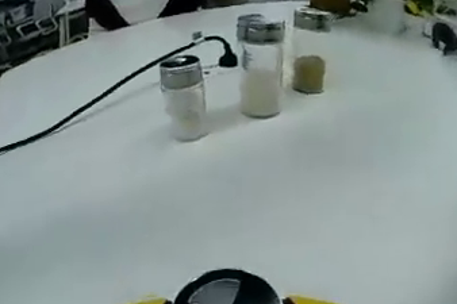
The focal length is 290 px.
What gripper opening do I need for the small seasoning bottle at <181, 76>?
=> 41 millimeters.
